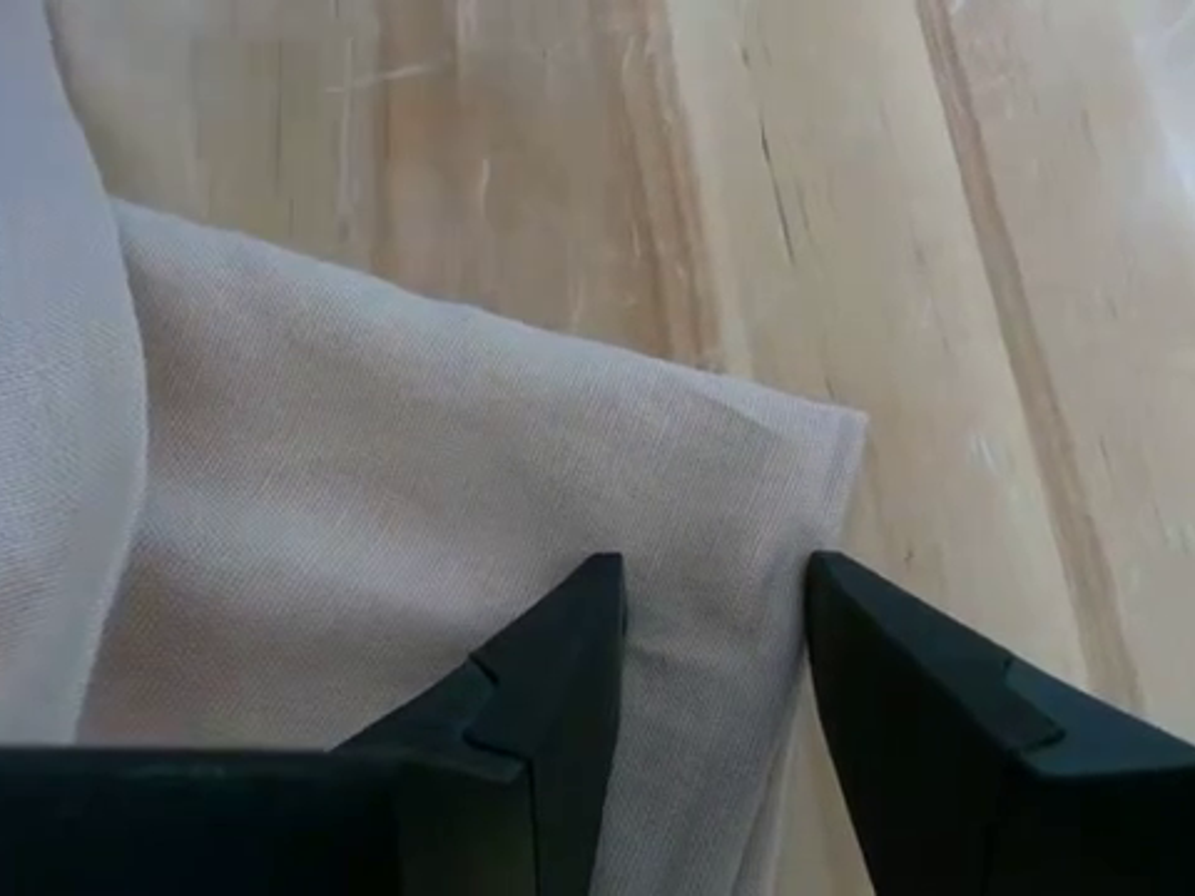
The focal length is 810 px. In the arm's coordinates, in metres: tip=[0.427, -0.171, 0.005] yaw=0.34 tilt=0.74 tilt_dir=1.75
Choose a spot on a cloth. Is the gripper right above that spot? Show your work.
Cloth: at (419, 501)
Spot straight below the gripper: (717, 601)
Error right in the picture ≈ -0.043 m
Error up in the picture ≈ 0.014 m
Picture right, in the arm's axes = (cos(yaw), sin(yaw)) = (cos(0.34), sin(0.34)) = (0.943, 0.333)
Picture up, in the arm's axes = (-sin(yaw), cos(yaw)) = (-0.333, 0.943)
Move = error right × picture right + error up × picture up = -0.043 × (0.943, 0.333) + 0.014 × (-0.333, 0.943) = (-0.045, -0.001) m
Target = tip + move = (0.427, -0.171) + (-0.045, -0.001) = (0.382, -0.172) m
Length of the move = √((-0.045)² + (-0.001)²) = 0.045 m
Lined up (within 0.02 m)? 0.045 ≥ 0.02, so no
